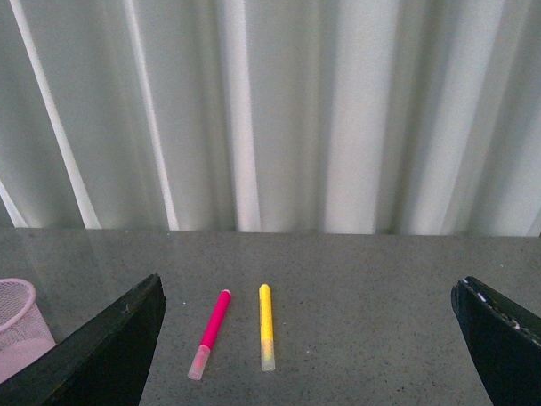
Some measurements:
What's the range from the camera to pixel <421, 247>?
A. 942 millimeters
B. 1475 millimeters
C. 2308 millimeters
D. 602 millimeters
D. 602 millimeters
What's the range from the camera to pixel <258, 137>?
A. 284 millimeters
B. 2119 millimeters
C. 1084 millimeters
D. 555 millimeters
D. 555 millimeters
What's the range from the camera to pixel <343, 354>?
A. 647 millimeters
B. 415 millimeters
B. 415 millimeters
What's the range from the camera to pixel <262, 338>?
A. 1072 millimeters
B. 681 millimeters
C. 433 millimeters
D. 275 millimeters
C. 433 millimeters
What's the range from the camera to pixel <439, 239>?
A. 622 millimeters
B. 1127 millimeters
A. 622 millimeters
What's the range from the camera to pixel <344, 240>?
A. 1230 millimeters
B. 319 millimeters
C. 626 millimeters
C. 626 millimeters
